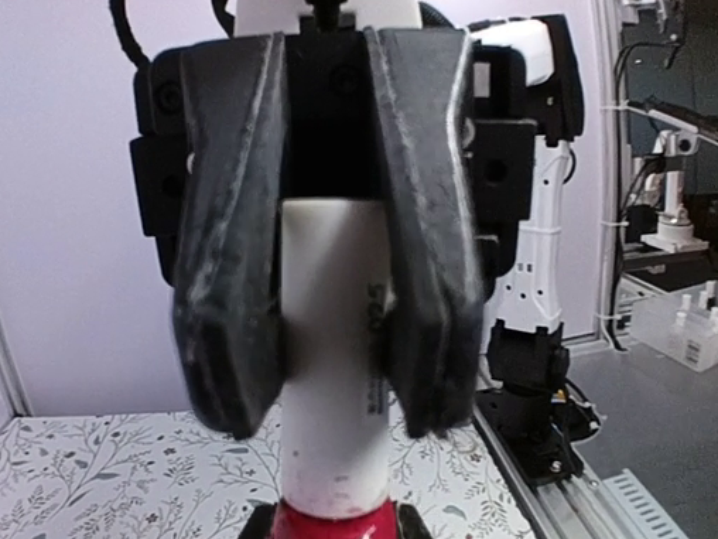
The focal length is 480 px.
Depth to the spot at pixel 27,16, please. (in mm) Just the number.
535
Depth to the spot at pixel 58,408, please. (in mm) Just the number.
692
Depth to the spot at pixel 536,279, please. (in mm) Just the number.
458
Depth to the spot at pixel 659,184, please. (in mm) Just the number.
1126
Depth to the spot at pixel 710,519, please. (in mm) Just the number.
342
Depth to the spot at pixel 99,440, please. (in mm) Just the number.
576
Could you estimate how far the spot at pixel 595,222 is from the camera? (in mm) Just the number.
718
